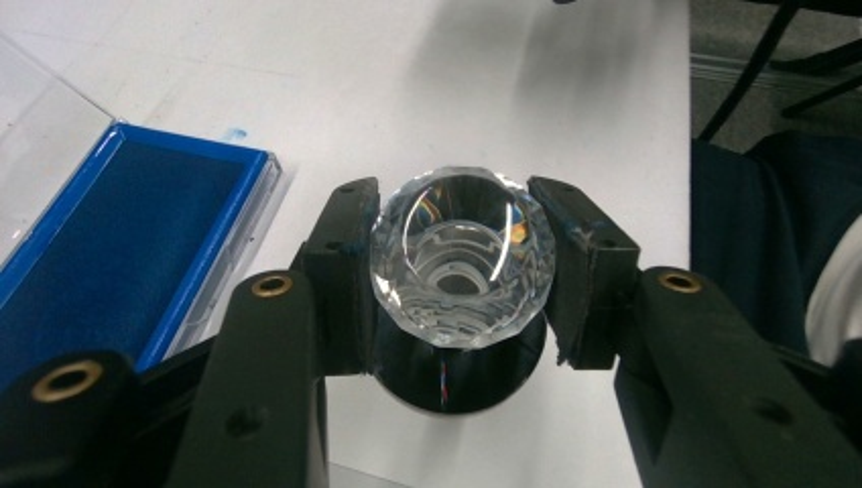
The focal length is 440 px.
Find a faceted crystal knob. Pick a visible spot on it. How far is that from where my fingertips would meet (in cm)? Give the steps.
Where the fingertips would meet: at (451, 225), depth ≈ 10.8 cm
Faceted crystal knob: at (462, 238), depth ≈ 9.7 cm
Forward = object depth − fingertip depth = 9.7 − 10.8 = -1.1 cm
Right of the fingertips ≈ 0.2 cm
Down from the fingertips ≈ 0.3 cm
Straight-line distance = √(forward² + right² + down²) = √((-1.1)² + 0.2² + 0.3²) = 1.2 cm
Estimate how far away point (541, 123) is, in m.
0.23
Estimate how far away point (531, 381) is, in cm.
17.0
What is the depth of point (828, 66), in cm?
107.5
